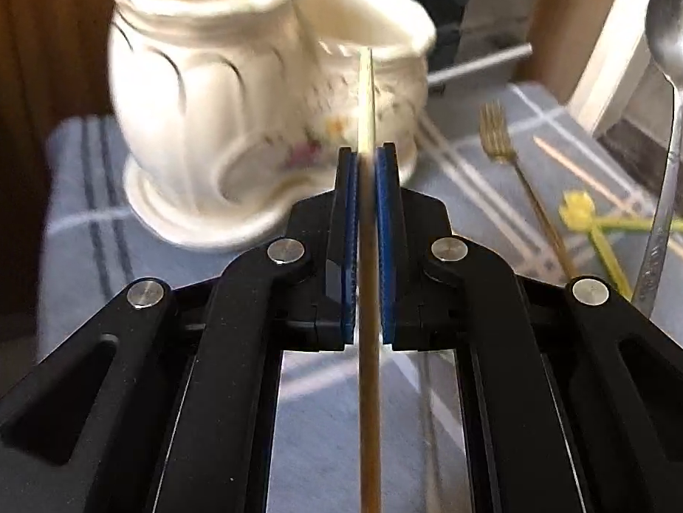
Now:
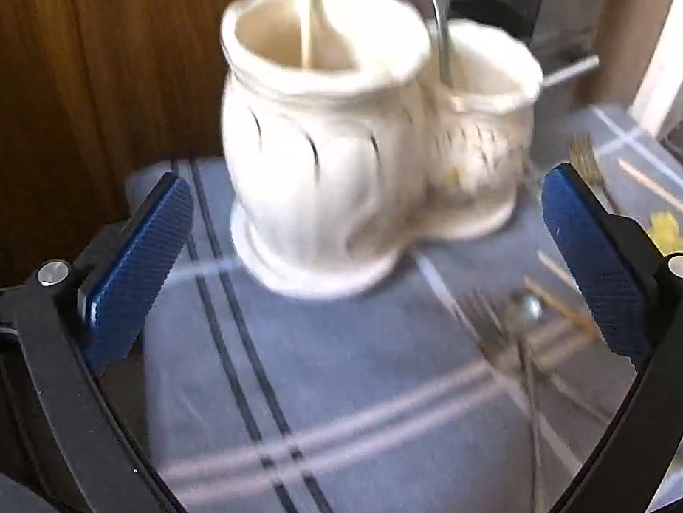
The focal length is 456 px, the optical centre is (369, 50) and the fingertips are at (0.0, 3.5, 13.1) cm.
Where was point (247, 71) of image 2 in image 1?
out of view
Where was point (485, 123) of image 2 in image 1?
[367, 72]
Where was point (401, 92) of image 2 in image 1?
[265, 26]
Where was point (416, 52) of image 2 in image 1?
out of view
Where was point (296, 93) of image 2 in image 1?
[157, 16]
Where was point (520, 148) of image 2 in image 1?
[408, 104]
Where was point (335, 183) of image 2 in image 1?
[199, 115]
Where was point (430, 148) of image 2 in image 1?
[308, 95]
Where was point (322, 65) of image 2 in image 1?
out of view
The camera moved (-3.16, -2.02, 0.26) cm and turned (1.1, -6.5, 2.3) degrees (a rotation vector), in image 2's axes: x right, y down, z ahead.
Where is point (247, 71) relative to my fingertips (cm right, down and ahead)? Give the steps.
In image 1: out of view, so can't triangulate
Estimated depth ~ 15.5 cm
Right of the camera ~ -4.3 cm
Down from the camera ~ 0.7 cm
From the fingertips = (right, down, depth) - fingertips = (-4.3, 0.7, 15.5) - (0.0, 3.5, 13.1) = (-4.3, -2.8, 2.4) cm
Between the fingers? no
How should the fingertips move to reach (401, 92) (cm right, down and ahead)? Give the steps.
In image 1: (265, 26)
Lens distortion: small
With the camera's turn undone = (265, 26) rotated by (-1.1, 6.5, -2.3) degrees = (318, 38)
Parallax in x = 318 - 401 = -83 px
Pixels from centre = 318 - 369 = -51 px
Depth = (focal length * move right - pixels from centre * move ahead) / parallax = (456 * (-3.16) - (-51) * 0.26) / (-83) = (-1440.96 - (-13.26)) / (-83) = -1427.7 / (-83) = 17.2 cm
Right of the camera = (x - centre x) * depth / focal length = (401 - 369) * 17.2 / 456 = 1.2 cm
Down from the camera = (y - centre y) * depth / focal length = (92 - 50) * 17.2 / 456 = 1.6 cm
From the fingertips = (right, down, depth) - fingertips = (1.2, 1.6, 17.2) - (0.0, 3.5, 13.1) = (1.2, -1.9, 4.1) cm
Between the fingers? no
